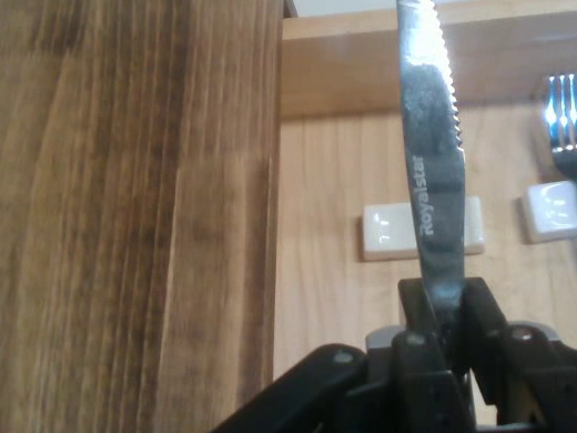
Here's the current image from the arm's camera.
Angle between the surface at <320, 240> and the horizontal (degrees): 1°
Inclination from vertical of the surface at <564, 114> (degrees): 81°
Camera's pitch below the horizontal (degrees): 66°
